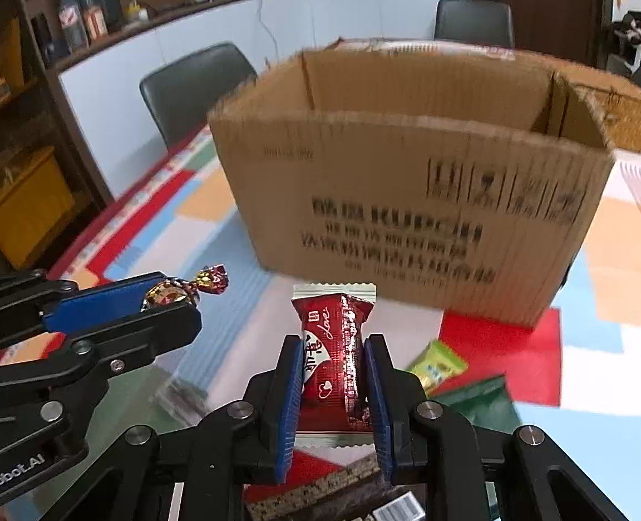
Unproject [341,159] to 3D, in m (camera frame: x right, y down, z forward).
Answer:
(0.011, -0.053, 0.176)

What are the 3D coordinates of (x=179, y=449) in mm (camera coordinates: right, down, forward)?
(-32, 42, 64)

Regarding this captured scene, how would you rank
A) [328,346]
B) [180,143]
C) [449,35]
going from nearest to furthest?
1. [328,346]
2. [180,143]
3. [449,35]

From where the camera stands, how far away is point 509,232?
0.536 ft

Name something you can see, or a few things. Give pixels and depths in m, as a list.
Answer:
- dark barcoded packet [334,519]: 0.146 m
- dark green pouch [476,402]: 0.184 m
- red wafer packet [336,350]: 0.109 m
- small green-yellow sachet [437,363]: 0.204 m

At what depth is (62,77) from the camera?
64.3 cm

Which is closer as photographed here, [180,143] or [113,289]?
[113,289]

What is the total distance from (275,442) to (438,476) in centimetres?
3.6

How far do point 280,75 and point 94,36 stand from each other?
99.0 centimetres

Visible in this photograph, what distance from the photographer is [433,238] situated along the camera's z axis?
0.626ft

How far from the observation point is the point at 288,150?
0.608 ft

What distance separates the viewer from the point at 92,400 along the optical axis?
0.243 feet

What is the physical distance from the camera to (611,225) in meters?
0.27

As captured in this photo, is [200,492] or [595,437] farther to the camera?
[595,437]

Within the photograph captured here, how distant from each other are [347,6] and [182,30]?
1.09m

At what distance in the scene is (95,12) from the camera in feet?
2.22

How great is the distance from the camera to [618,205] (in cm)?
28.6

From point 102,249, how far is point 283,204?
29.1 cm
